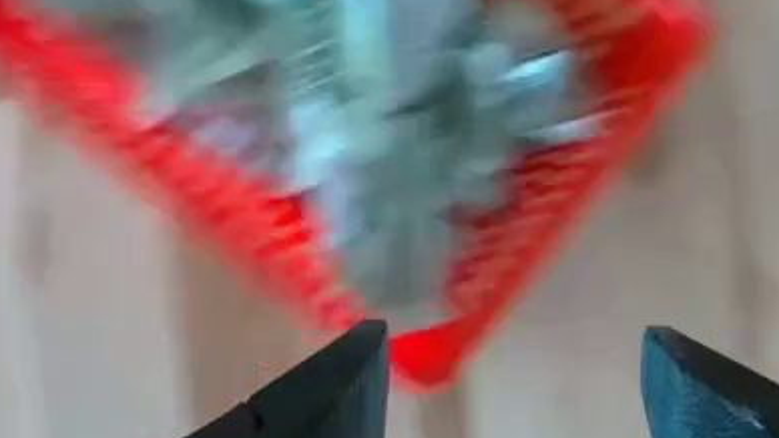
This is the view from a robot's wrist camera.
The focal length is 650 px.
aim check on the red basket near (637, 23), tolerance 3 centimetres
no
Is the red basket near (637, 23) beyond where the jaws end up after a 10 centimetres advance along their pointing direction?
no
